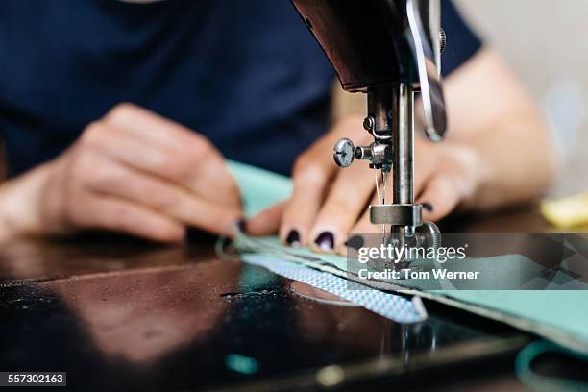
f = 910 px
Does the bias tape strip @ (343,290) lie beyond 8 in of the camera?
Yes.
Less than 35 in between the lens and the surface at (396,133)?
Yes.
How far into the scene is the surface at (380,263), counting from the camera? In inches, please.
The depth is 15.4 in.
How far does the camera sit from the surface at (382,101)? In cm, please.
It's 38.4 cm away.
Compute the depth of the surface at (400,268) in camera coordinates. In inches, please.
It's roughly 15.2 in from the lens.
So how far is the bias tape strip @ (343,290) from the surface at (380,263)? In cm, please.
About 2.3 cm.
